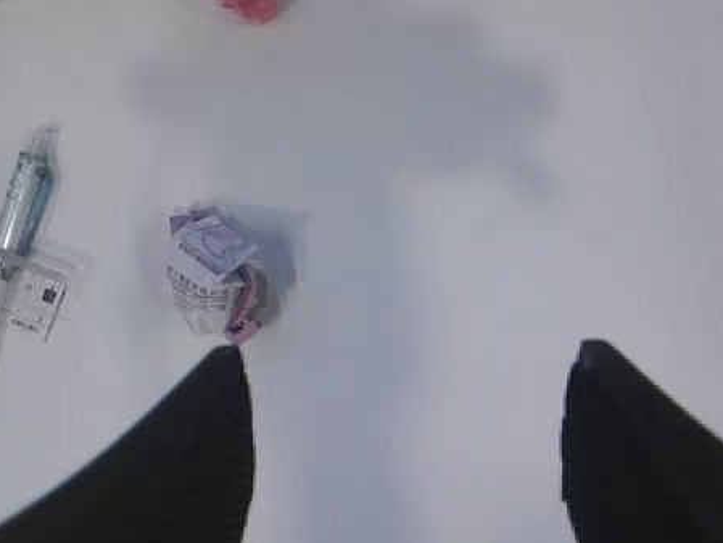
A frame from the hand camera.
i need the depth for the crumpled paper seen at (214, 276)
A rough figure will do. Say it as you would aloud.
Three hundred four millimetres
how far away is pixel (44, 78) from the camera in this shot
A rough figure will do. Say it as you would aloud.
Three hundred forty-four millimetres
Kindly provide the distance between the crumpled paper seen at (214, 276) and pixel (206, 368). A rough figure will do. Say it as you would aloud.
One hundred ninety-five millimetres
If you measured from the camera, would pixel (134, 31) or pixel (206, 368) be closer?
Pixel (206, 368)
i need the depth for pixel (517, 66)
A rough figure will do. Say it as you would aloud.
Three hundred eight millimetres
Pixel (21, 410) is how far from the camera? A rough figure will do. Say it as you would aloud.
Three hundred fifty-nine millimetres
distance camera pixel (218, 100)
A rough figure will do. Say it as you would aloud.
Three hundred thirty-two millimetres
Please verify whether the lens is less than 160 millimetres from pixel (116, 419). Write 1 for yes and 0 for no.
0
